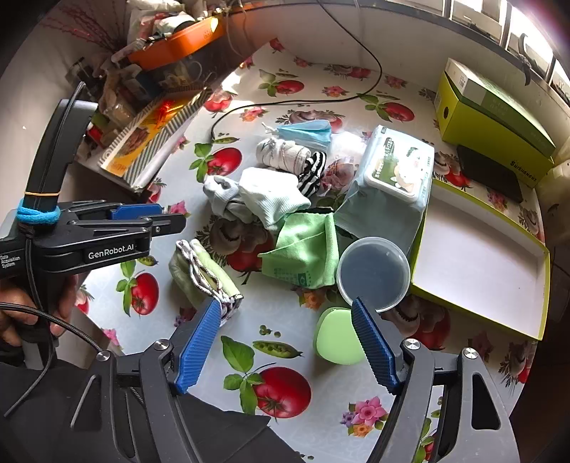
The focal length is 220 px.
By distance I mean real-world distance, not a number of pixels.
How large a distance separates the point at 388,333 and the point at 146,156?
0.524 meters

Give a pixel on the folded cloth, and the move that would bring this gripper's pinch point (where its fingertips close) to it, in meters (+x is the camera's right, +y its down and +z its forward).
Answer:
(201, 272), offset (-0.097, -0.001, 0.110)

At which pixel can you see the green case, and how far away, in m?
[337, 337], 0.170 m

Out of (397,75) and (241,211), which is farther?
(397,75)

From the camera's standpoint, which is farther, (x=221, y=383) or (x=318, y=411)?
(x=221, y=383)

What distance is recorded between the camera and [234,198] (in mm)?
264

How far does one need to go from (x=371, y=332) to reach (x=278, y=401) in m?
0.190

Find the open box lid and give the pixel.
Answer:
(481, 264)

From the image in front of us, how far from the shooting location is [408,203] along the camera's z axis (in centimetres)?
20.1

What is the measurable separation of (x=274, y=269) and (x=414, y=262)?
0.516 feet

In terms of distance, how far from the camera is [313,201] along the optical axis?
0.290 meters

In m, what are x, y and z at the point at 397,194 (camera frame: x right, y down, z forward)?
(0.116, -0.049, 0.202)

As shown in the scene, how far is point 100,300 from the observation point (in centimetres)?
28.9

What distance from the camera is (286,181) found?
24.9 centimetres

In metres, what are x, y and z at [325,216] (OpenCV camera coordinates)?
(0.047, -0.029, 0.245)

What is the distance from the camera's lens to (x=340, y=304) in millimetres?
237

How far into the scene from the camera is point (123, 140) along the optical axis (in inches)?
18.78

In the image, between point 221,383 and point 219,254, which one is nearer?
point 221,383

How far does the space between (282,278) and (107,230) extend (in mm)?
189

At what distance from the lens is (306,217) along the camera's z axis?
9.52 inches
